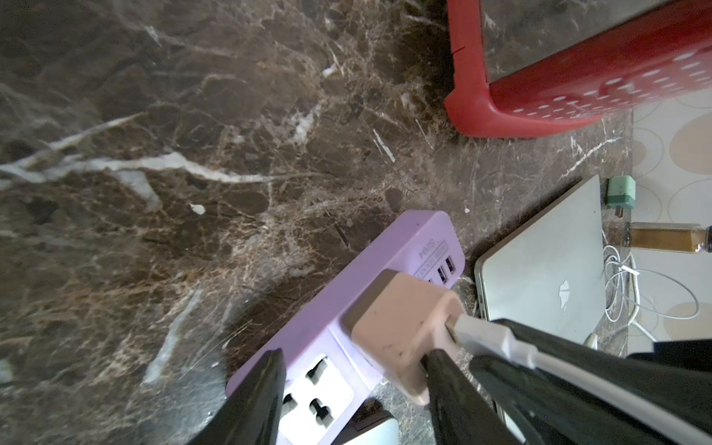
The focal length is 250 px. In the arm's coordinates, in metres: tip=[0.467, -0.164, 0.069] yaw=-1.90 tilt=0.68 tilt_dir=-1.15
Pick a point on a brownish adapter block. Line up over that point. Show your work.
Brownish adapter block: pixel (399, 314)
Spot straight below the gripper: (319, 329)
Offset right in the picture ≈ 0.023 m
Offset up in the picture ≈ 0.012 m
Picture right, in the arm's axes = (cos(yaw), sin(yaw)) = (cos(-1.90), sin(-1.90)) = (-0.323, -0.946)
Picture up, in the arm's axes = (-sin(yaw), cos(yaw)) = (0.946, -0.323)
Move = offset right · picture right + offset up · picture up = 0.023 · (-0.323, -0.946) + 0.012 · (0.946, -0.323) = (0.004, -0.026) m
Goal = tip + move = (0.467, -0.164) + (0.004, -0.026) = (0.471, -0.190) m
Distance to move = √(0.004² + (-0.026)²) = 0.026 m
Already lined up (within 0.02 m)? 0.026 ≥ 0.02, so no
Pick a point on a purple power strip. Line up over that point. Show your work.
Purple power strip: pixel (416, 247)
Spot straight below the gripper: (319, 329)
Offset right in the picture ≈ 0.063 m
Offset up in the picture ≈ 0.033 m
Picture right, in the arm's axes = (cos(yaw), sin(yaw)) = (cos(-1.90), sin(-1.90)) = (-0.323, -0.946)
Picture up, in the arm's axes = (-sin(yaw), cos(yaw)) = (0.946, -0.323)
Move = offset right · picture right + offset up · picture up = 0.063 · (-0.323, -0.946) + 0.033 · (0.946, -0.323) = (0.011, -0.070) m
Goal = tip + move = (0.467, -0.164) + (0.011, -0.070) = (0.478, -0.234) m
Distance to move = √(0.011² + (-0.070)²) = 0.071 m
Already lined up (within 0.02 m)? 0.071 ≥ 0.02, so no
